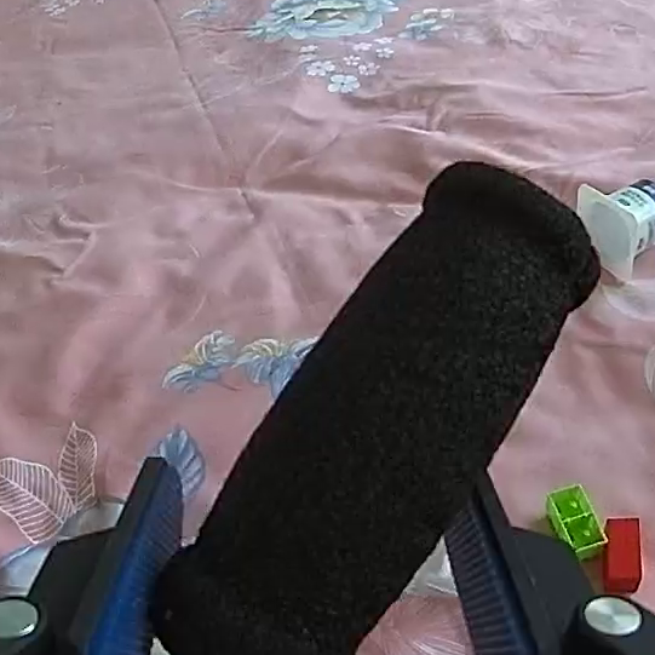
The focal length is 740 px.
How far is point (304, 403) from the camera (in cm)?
10.0
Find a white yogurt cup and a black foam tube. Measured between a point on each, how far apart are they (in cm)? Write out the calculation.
White yogurt cup: pixel (626, 227), depth ≈ 51.0 cm
Black foam tube: pixel (396, 424), depth ≈ 9.5 cm
Difference in the image plane ≈ 22.5 cm
Depth difference = 51.0 - 9.5 = 41.5 cm
Total distance = √(difference in the image plane² + depth difference²) = √(22.5² + 41.5²) = 47.2 cm
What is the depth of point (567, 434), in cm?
45.8
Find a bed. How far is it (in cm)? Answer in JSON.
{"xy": [190, 121], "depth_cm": 83.1}
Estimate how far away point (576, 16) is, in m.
0.808
